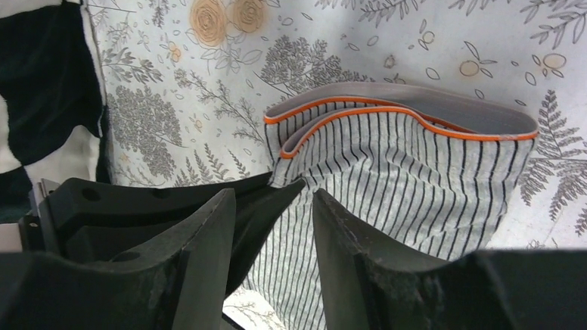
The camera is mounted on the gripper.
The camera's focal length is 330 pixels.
Moving forward 2.4cm along where it's aimed, does the hand stay short of the striped underwear at pixel (414,151)?
A: Yes
B: No
A
Determine whether the striped underwear at pixel (414,151) is positioned to the right of the gripper in the frame.
A: Yes
B: No
A
